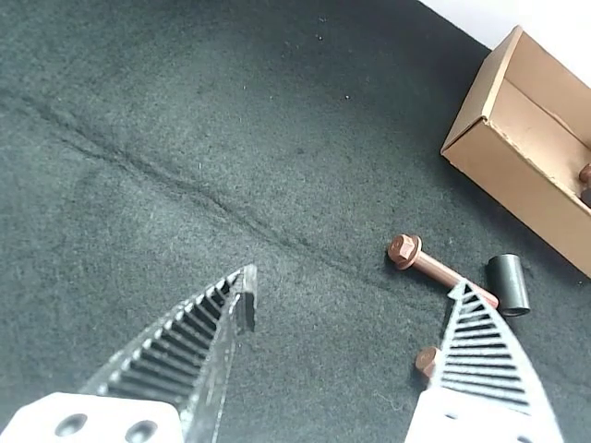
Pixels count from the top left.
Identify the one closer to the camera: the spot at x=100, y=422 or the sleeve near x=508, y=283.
spot at x=100, y=422
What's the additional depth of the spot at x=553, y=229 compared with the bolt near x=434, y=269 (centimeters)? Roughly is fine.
6
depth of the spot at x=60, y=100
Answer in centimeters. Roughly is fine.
24
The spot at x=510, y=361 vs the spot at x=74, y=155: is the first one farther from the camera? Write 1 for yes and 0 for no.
0
